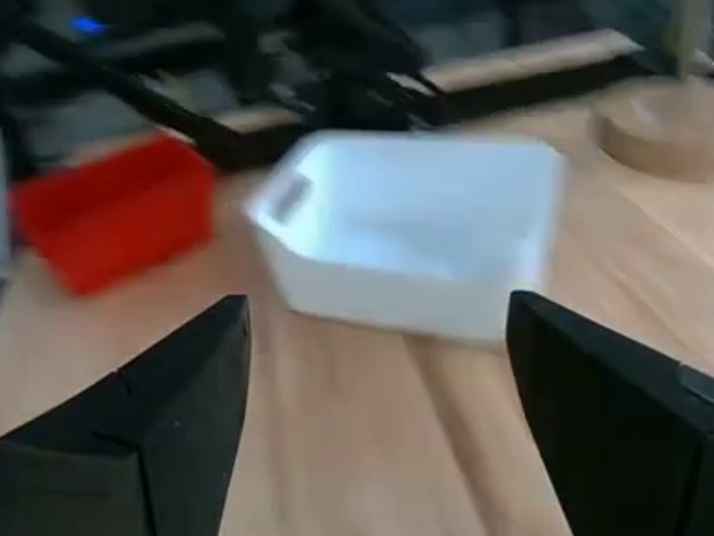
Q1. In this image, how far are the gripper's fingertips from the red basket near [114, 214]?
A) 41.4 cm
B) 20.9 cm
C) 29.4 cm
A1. A

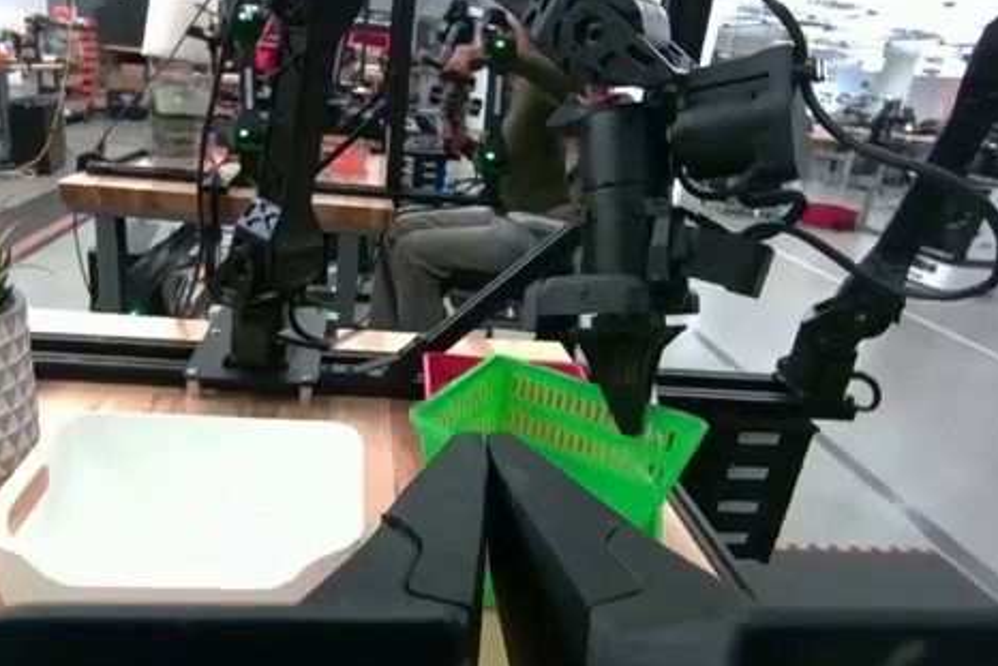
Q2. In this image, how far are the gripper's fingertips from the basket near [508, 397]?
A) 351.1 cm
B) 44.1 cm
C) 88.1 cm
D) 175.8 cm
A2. B

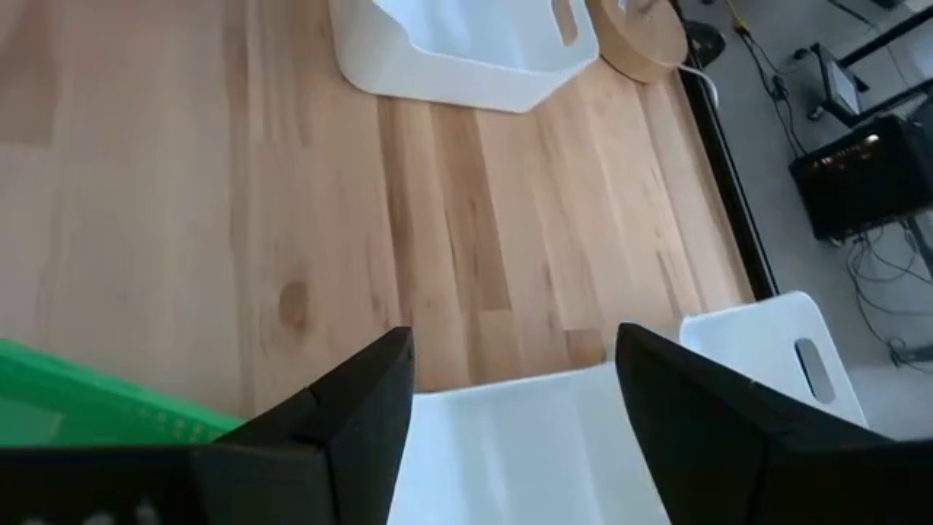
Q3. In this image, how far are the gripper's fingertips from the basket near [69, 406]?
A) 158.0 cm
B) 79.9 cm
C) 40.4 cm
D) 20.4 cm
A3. D

